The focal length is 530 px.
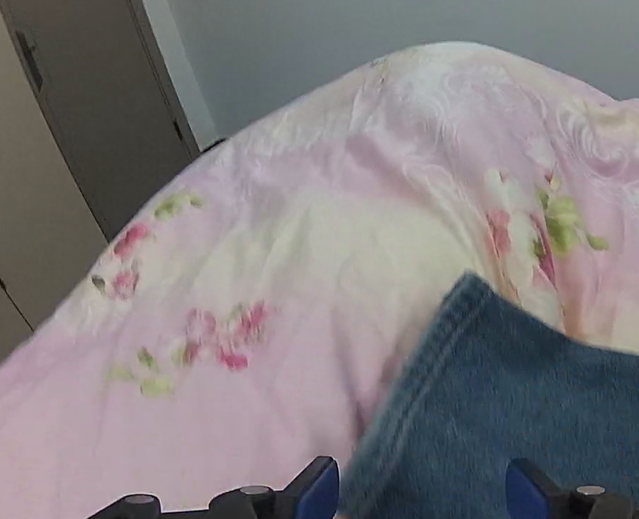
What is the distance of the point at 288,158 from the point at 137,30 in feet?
7.007

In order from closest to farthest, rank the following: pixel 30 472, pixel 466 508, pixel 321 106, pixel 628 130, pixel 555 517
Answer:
pixel 555 517 → pixel 466 508 → pixel 30 472 → pixel 628 130 → pixel 321 106

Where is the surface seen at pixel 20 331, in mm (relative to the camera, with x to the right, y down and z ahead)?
(-1036, 197, 1596)

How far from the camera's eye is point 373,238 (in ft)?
1.216

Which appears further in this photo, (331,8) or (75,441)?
(331,8)

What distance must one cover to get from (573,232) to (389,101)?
23.7cm

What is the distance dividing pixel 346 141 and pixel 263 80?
1.942m

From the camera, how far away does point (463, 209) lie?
0.387 metres

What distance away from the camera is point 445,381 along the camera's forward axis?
0.261m

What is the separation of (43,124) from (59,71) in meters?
0.637

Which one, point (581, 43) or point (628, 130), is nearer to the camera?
point (628, 130)

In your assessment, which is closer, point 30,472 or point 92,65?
point 30,472

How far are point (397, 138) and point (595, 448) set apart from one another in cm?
33.8

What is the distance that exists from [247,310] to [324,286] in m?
0.053

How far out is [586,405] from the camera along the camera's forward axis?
264mm

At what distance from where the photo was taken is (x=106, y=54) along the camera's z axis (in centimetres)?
221.3

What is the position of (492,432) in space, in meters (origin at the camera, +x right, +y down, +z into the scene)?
(0.087, 0.088, 0.250)

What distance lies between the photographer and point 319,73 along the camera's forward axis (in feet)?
6.954

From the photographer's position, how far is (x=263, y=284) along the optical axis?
35.5cm

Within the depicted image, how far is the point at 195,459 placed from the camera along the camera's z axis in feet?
0.749

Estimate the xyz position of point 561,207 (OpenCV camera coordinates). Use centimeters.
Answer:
(21.2, -5.1, 43.6)

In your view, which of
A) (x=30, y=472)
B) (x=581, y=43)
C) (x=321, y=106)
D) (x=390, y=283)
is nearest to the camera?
(x=30, y=472)

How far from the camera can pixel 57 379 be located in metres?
0.327
